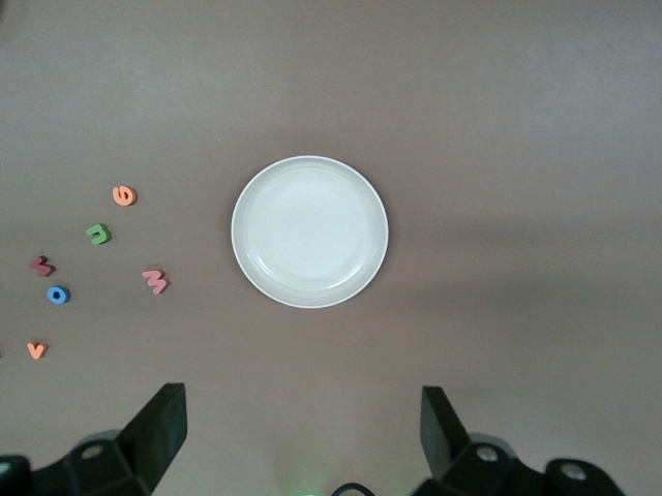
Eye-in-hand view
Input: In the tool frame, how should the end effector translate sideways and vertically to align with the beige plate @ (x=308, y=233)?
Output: left: 1.8 centimeters and up: 3.9 centimeters
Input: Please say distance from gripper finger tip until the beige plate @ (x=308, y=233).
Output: about 37.4 centimeters
